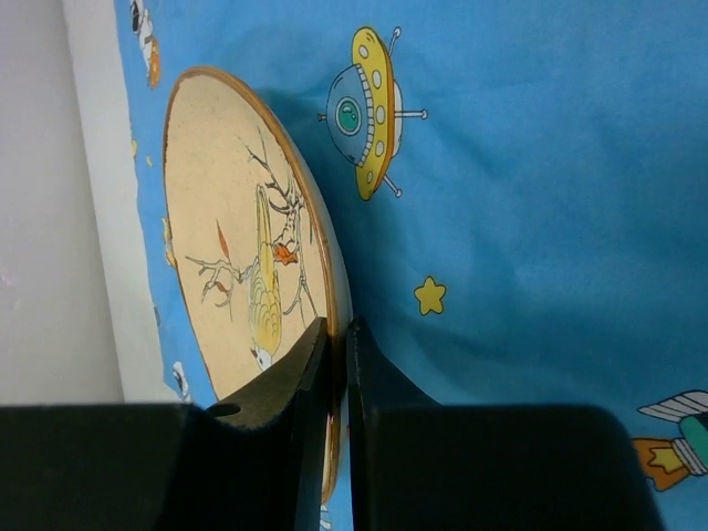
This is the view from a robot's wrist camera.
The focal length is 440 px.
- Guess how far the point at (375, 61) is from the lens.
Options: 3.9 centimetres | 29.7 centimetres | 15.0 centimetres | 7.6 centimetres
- 15.0 centimetres
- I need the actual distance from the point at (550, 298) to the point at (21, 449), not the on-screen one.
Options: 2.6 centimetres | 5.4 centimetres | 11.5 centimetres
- 11.5 centimetres
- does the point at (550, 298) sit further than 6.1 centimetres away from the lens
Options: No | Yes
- Yes
